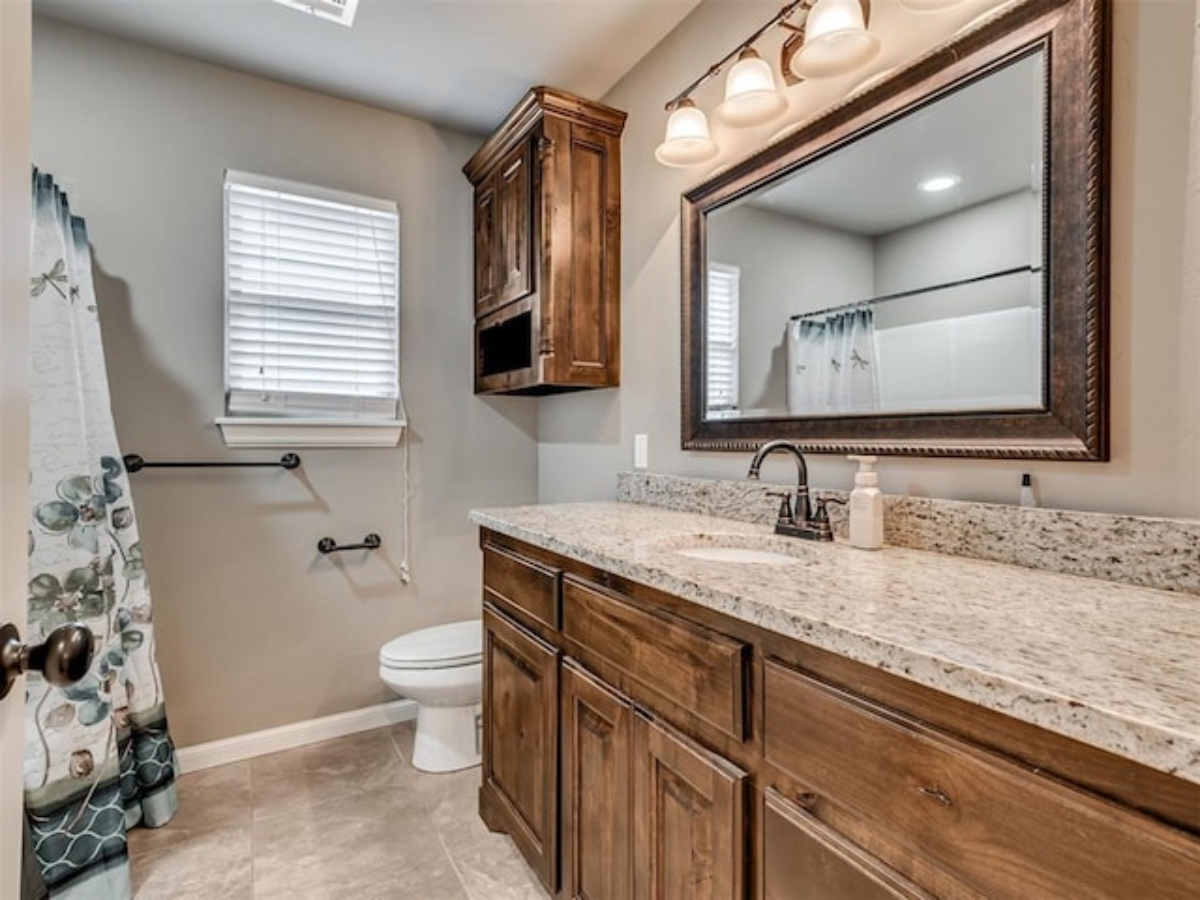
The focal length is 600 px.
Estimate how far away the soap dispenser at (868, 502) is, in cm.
125.3
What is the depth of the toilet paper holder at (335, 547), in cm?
240.8
